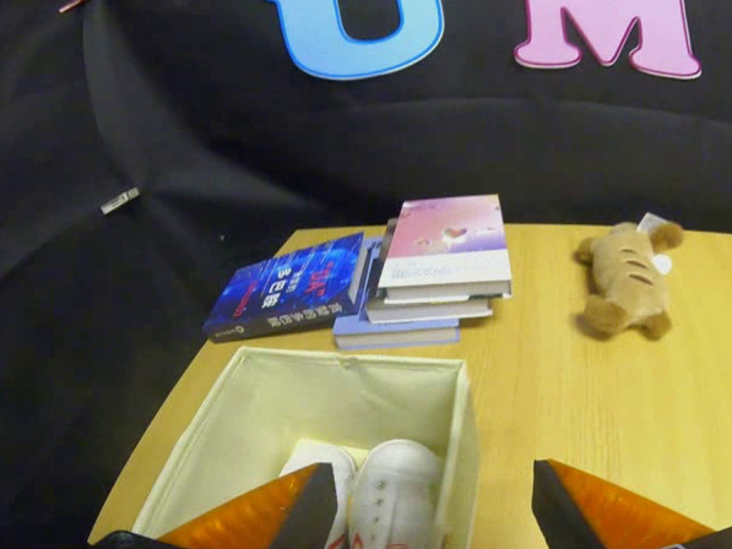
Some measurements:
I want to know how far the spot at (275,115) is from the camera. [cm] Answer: approximately 71.1 cm
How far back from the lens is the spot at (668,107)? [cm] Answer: approximately 49.5 cm
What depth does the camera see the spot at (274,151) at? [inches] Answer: approximately 30.1 in
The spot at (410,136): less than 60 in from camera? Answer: yes
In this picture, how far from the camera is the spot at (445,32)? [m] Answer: approximately 0.536 m
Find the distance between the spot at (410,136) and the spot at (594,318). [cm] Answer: approximately 47.2 cm
